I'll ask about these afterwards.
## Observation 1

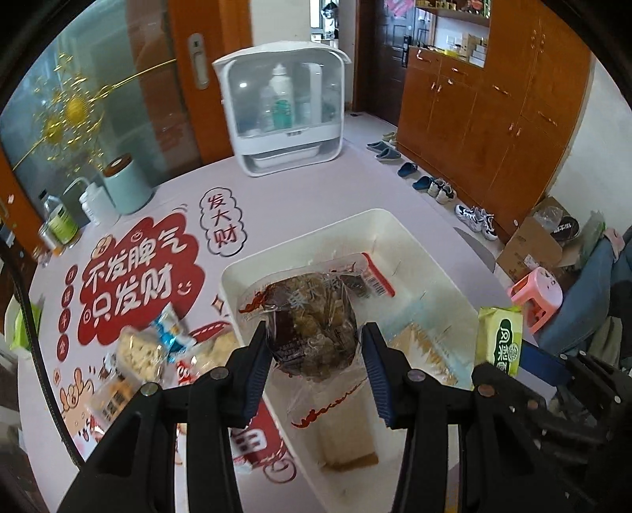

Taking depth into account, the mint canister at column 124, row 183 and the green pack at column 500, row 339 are 27 inches apart.
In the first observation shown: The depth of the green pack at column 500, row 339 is 4 inches.
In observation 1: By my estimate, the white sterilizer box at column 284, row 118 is 18 inches from the camera.
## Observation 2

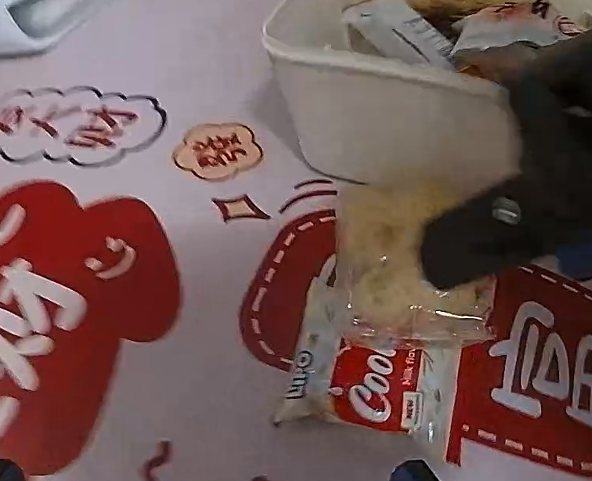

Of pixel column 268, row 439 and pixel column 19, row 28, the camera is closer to pixel column 268, row 439.
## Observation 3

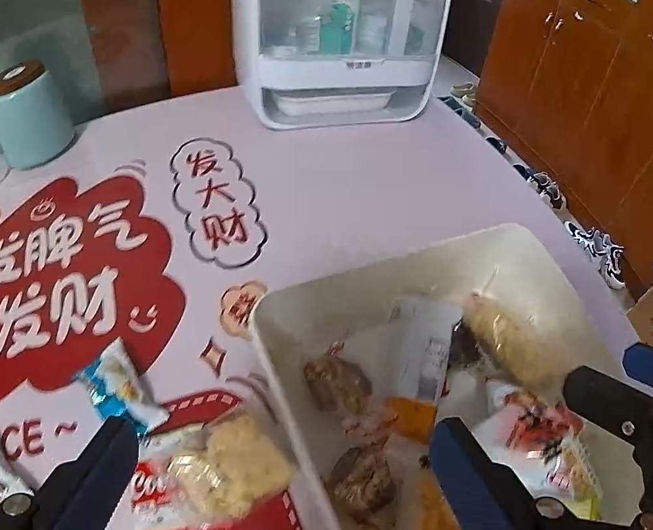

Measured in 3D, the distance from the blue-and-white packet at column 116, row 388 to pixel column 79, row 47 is 21 inches.
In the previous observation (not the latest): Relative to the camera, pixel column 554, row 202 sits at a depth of 3 inches.
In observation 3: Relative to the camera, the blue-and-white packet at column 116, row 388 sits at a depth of 10 inches.
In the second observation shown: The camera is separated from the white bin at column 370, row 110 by 8 inches.
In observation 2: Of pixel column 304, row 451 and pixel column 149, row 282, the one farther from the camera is pixel column 149, row 282.
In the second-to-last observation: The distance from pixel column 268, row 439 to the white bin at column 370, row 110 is 6 inches.
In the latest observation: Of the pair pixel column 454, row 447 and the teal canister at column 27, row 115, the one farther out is the teal canister at column 27, row 115.
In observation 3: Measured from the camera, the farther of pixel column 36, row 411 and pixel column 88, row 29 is pixel column 88, row 29.
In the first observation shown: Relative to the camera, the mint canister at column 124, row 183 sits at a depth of 17 inches.
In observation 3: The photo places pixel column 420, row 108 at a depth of 21 inches.
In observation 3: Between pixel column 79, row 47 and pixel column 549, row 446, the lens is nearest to pixel column 549, row 446.
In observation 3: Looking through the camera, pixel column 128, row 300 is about 13 inches away.
